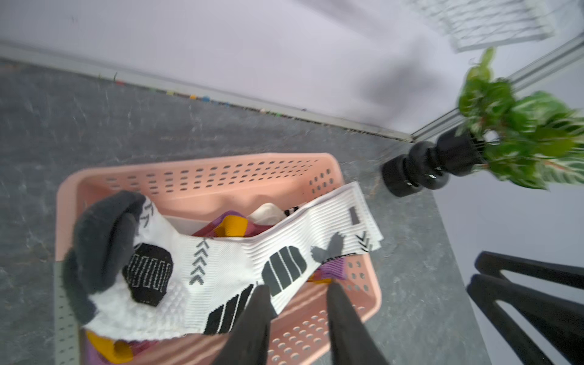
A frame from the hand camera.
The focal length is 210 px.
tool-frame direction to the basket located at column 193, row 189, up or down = down
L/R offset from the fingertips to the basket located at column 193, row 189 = 12.8 centimeters left
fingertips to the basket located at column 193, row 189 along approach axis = 16.6 centimeters
